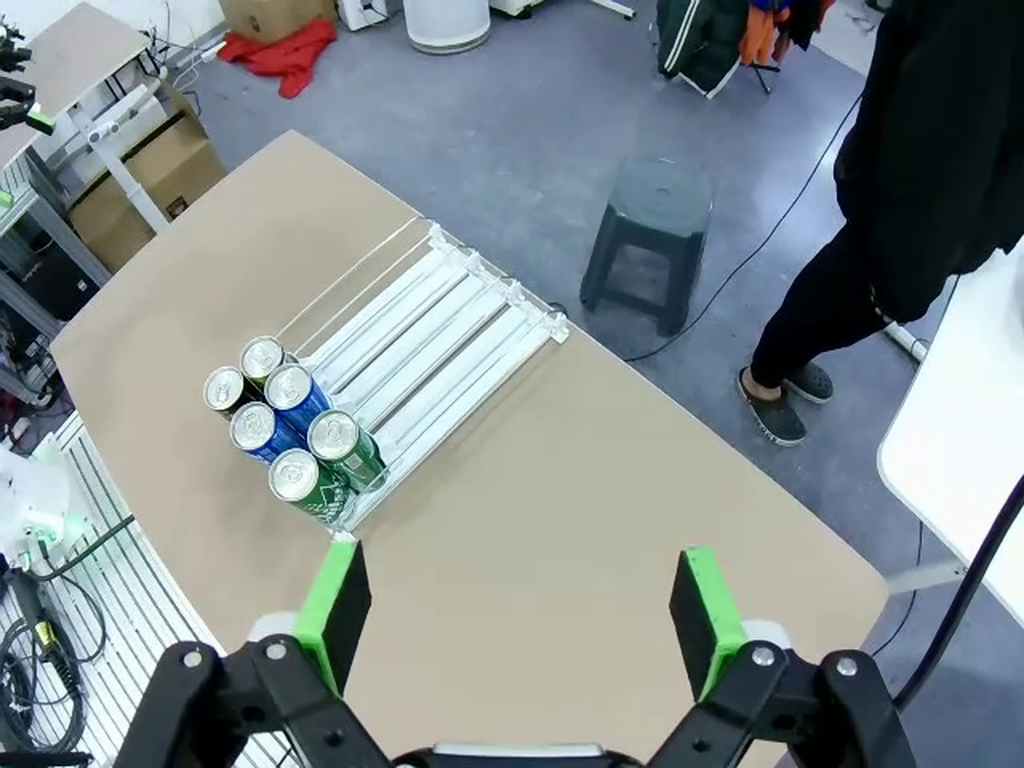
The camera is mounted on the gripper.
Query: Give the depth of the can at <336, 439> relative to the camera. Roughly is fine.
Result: 53 cm
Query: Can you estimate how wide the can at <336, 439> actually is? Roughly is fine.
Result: 5 cm
